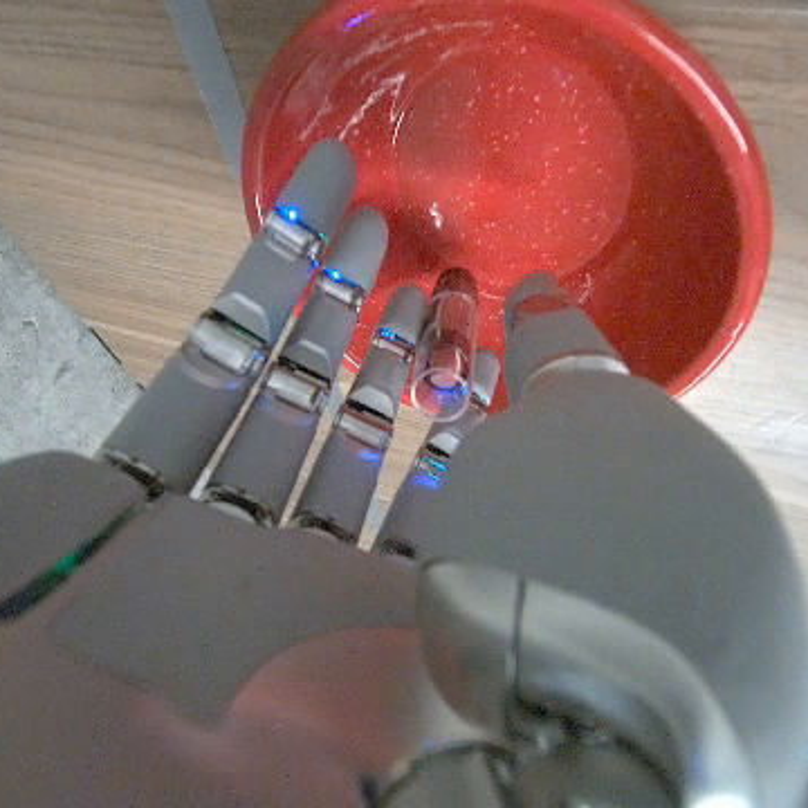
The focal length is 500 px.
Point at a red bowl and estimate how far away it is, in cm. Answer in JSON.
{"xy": [542, 126], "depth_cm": 16.9}
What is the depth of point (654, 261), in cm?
17.8
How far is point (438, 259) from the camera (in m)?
0.23
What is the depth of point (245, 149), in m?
0.15
